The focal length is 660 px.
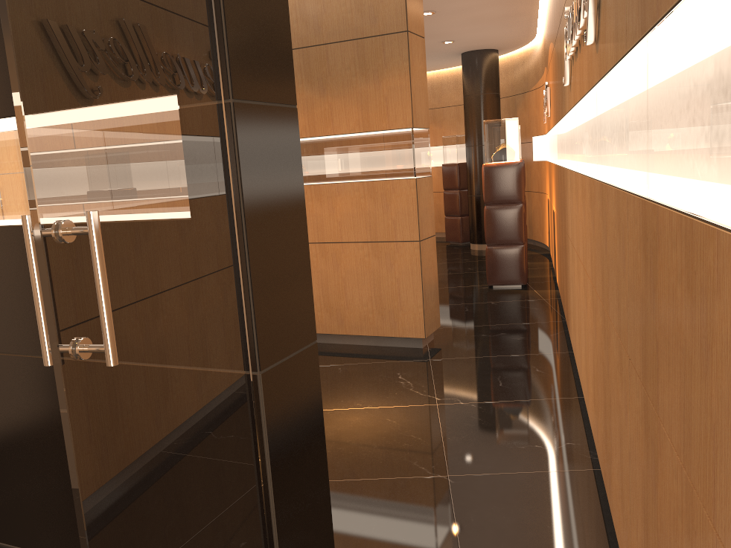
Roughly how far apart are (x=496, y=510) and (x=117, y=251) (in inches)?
86.6

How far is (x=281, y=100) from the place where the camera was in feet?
7.50

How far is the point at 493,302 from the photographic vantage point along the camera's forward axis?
7241mm

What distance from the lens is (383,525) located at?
294 cm

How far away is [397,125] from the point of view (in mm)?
5339

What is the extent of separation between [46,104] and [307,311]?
4.36 ft

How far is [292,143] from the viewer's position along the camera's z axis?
2360mm

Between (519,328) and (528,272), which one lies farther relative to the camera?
(528,272)

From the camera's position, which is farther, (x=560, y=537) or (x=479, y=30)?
(x=479, y=30)

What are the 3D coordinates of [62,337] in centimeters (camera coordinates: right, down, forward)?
(-60, 13, 131)

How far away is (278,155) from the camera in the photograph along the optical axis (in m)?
2.27

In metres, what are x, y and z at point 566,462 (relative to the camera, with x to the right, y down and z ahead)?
(1.04, 0.97, 3.41)

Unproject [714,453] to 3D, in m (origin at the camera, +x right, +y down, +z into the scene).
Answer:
(0.58, 0.30, 1.11)

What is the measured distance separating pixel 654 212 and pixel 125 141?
1254mm

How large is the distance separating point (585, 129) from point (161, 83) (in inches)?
93.4

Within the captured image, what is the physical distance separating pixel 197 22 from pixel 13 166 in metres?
1.07

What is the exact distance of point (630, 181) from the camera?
1.94 m

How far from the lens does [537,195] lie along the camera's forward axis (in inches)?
434

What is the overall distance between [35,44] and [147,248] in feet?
1.72

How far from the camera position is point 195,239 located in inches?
72.4

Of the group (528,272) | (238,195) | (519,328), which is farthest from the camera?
(528,272)

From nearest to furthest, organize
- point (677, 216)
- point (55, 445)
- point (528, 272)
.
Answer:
1. point (677, 216)
2. point (55, 445)
3. point (528, 272)
